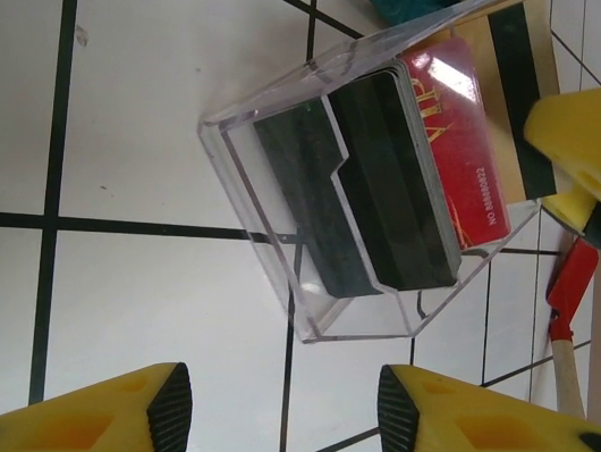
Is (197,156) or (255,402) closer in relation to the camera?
(197,156)

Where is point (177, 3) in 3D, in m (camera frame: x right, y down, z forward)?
(-0.042, -0.076, 0.151)

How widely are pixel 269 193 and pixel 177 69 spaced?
2.29 inches

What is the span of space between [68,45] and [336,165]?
0.09 meters

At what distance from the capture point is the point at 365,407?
0.768 ft

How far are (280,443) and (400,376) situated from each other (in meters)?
0.13

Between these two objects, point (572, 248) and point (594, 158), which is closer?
point (594, 158)

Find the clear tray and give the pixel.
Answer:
(253, 139)

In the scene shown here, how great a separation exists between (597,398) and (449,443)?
2.090 ft

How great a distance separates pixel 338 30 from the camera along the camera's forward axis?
209 mm

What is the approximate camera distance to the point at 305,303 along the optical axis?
19.9 centimetres

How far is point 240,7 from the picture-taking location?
0.17 m

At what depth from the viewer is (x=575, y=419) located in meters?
0.07

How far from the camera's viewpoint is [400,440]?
0.08m

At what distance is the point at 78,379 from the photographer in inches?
5.22

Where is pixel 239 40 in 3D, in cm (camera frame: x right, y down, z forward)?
(-2.3, -7.1, 17.0)

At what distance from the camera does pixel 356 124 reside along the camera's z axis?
148 mm

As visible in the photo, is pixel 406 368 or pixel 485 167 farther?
pixel 485 167
